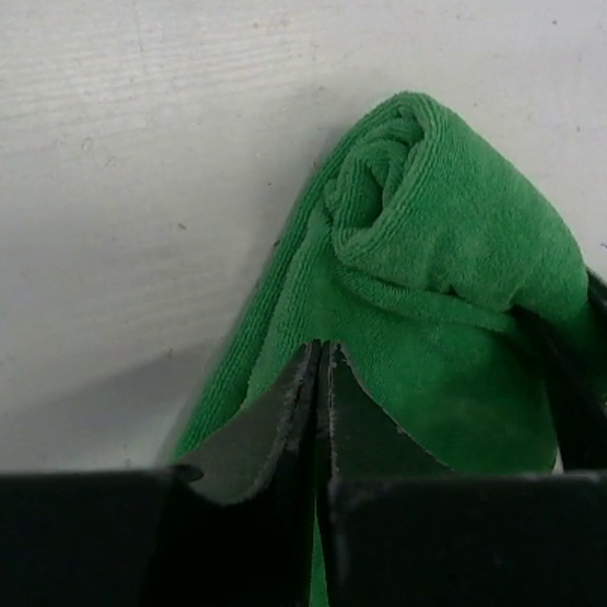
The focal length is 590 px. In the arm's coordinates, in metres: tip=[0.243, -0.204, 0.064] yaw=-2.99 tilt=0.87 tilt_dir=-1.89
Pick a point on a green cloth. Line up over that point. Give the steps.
Green cloth: pixel (411, 246)
Where the gripper would land: (254, 311)
Error right in the picture ≈ 0.039 m
Error up in the picture ≈ 0.022 m
Picture right, in the arm's axes = (cos(yaw), sin(yaw)) = (cos(-2.99), sin(-2.99)) = (-0.989, -0.151)
Picture up, in the arm's axes = (-sin(yaw), cos(yaw)) = (0.151, -0.989)
Move = error right × picture right + error up × picture up = 0.039 × (-0.989, -0.151) + 0.022 × (0.151, -0.989) = (-0.035, -0.028) m
Goal = tip + move = (0.243, -0.204) + (-0.035, -0.028) = (0.208, -0.232) m
Distance to move = √((-0.035)² + (-0.028)²) = 0.045 m
Lined up before the move (within 0.02 m)? 0.045 ≥ 0.02, so no
